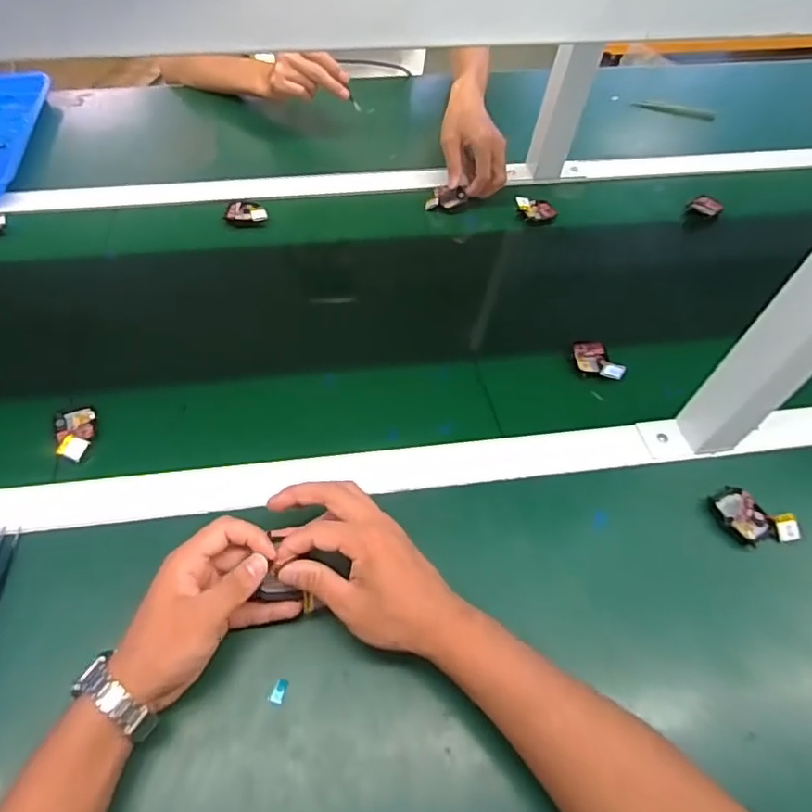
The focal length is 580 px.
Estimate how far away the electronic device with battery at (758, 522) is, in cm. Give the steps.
Edges: (710, 496), (798, 541)
Real span ≈ 8.4 cm
Span in the image = √((798 − 710)² + (541 − 496)²) = 99 px
Distance from the camera = focal length × real span / span in the image = 580 × 8.4 / 99 = 49.2 cm
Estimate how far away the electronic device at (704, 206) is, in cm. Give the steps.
Edges: (687, 203), (721, 214)
Real span ≈ 4.9 cm
Span in the image = √((721 − 687)² + (214 − 203)²) = 36 px
Distance from the camera = focal length × real span / span in the image = 580 × 4.9 / 36 = 78.9 cm
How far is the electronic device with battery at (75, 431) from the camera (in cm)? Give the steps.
Edges: (76, 409), (76, 463)
Real span ≈ 5.1 cm
Span in the image = 463 − 409 = 54 px
Distance from the camera = focal length × real span / span in the image = 580 × 5.1 / 54 = 54.8 cm
